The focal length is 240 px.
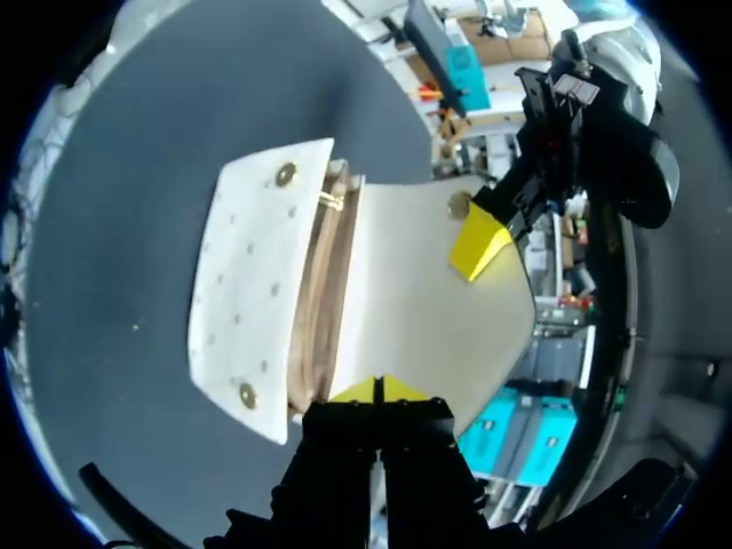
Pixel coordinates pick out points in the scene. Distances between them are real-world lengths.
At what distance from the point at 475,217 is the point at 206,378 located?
24.3 centimetres

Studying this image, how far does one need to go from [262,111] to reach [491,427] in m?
1.112

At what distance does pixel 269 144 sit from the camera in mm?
238

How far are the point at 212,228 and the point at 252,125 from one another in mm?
139

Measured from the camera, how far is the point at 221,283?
16.7cm

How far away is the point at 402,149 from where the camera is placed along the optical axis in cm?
49.6

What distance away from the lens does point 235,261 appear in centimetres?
16.4

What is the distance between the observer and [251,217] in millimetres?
164

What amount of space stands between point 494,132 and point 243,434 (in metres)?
3.742

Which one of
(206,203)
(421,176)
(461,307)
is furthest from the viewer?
(421,176)

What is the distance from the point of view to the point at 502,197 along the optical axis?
110 millimetres

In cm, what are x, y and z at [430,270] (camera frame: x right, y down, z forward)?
(3.5, -0.9, 15.6)

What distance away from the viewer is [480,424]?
2.565 ft

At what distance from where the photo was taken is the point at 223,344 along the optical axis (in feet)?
0.522

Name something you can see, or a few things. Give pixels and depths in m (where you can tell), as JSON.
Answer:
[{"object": "round brass snap", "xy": [458, 205], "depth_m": 0.149}, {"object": "flat white bag", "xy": [246, 310]}]

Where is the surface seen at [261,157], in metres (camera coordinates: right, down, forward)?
(-0.099, -0.108, 0.170)

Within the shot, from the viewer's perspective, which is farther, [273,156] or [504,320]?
[273,156]

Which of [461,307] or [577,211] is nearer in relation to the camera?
[461,307]
